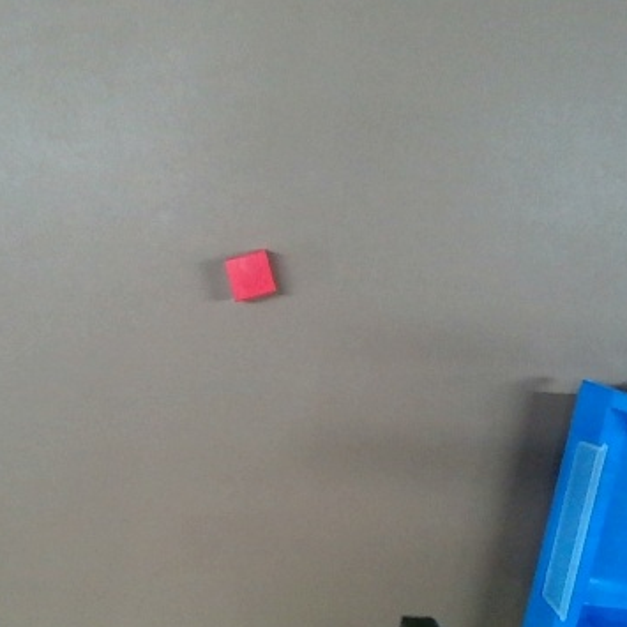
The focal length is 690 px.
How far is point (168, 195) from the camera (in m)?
0.568
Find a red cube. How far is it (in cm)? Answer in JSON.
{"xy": [248, 278], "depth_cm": 56.0}
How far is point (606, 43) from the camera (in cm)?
53.1
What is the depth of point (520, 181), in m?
0.556
